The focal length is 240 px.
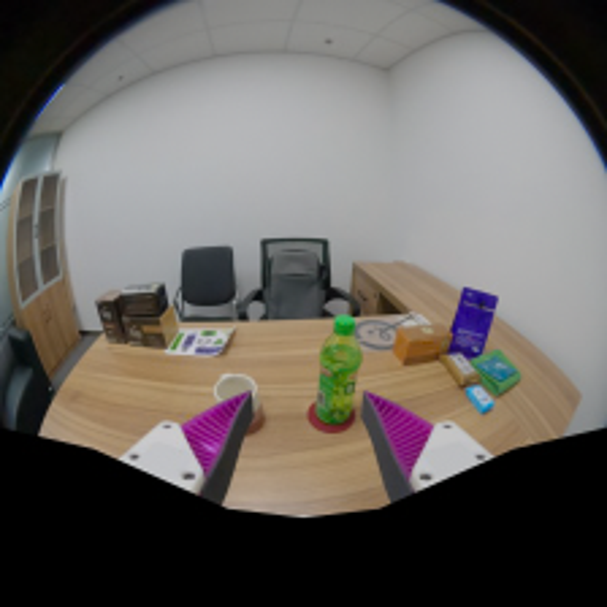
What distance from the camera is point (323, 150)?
56.56 inches

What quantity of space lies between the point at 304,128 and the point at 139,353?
167.2 cm

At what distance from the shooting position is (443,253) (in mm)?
1202

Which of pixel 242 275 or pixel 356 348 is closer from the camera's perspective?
pixel 356 348

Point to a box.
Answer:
[136,318]

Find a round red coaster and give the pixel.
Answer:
[329, 426]

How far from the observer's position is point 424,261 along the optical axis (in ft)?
4.562

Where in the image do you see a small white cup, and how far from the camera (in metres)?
(234,386), 0.394 metres

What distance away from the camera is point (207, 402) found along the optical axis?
418 mm

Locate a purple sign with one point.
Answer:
(478, 321)

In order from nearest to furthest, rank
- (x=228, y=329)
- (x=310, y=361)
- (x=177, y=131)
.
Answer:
(x=310, y=361)
(x=228, y=329)
(x=177, y=131)

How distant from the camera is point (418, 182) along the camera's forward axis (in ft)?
4.281

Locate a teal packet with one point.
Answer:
[497,372]

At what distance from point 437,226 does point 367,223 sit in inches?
23.45

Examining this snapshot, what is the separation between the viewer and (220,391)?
36.5cm

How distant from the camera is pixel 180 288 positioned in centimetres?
144.4

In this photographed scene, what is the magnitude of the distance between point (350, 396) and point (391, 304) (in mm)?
846

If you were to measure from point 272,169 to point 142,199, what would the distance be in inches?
40.47

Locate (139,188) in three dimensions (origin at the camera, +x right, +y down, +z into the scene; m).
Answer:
(-1.268, -0.872, 1.309)

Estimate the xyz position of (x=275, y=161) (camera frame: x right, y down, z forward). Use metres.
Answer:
(-0.208, -0.976, 1.424)

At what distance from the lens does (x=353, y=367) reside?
33.3 cm

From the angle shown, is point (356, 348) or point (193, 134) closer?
point (356, 348)

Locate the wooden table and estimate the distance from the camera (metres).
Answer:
[136,407], 0.360 metres
